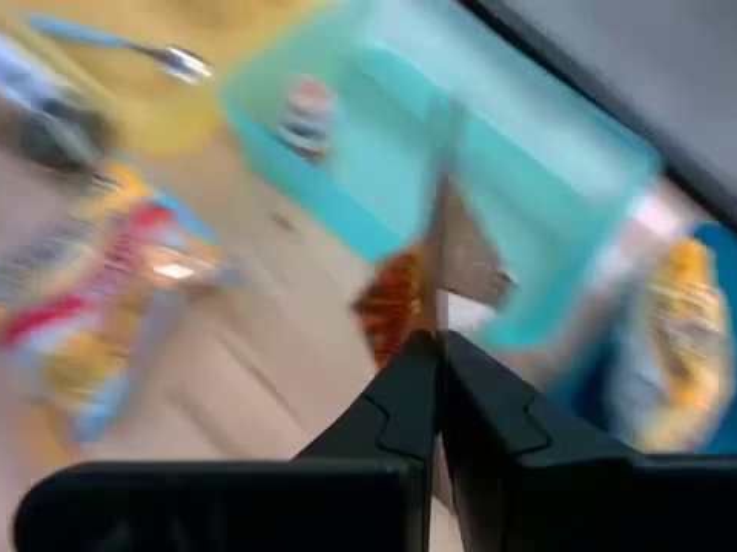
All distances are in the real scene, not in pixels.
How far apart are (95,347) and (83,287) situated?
0.111ft

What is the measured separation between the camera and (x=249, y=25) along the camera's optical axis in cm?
41.7

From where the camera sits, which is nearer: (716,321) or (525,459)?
(525,459)

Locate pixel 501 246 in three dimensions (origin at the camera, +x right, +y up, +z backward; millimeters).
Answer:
(101, 23, -375)

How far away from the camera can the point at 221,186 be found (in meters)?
0.36

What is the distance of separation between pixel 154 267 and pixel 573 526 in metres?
0.27

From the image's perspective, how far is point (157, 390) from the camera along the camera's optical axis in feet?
1.00

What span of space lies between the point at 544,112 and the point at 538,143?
0.131 feet

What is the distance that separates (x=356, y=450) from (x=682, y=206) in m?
0.45

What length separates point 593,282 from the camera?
0.38m

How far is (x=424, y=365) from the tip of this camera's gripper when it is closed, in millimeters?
22

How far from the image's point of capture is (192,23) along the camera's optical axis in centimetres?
40.8

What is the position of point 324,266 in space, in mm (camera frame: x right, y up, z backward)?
(-30, 7, -349)

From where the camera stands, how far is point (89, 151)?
33.4 centimetres

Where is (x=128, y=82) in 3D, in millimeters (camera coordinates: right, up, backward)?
(-177, 144, -377)

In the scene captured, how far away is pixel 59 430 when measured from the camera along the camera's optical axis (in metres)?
0.29

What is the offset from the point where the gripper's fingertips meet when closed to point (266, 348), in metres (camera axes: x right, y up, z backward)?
(-0.081, -0.029, -0.214)

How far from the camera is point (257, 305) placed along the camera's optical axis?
33.2cm

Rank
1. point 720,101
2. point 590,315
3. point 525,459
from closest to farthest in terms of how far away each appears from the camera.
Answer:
point 525,459 → point 590,315 → point 720,101

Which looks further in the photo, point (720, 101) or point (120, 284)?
point (720, 101)

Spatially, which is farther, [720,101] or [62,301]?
[720,101]

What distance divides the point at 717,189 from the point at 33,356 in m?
0.50

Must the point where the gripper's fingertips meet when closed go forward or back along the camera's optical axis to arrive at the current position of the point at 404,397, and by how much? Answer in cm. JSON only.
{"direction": "back", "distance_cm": 3.3}

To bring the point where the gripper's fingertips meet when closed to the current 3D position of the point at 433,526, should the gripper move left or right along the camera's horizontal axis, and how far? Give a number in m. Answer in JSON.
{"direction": "right", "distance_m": 0.023}

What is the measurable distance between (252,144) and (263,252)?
7.1 centimetres

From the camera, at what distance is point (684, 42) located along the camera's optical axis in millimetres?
495

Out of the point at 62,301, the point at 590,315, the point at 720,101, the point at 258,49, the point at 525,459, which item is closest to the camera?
the point at 525,459
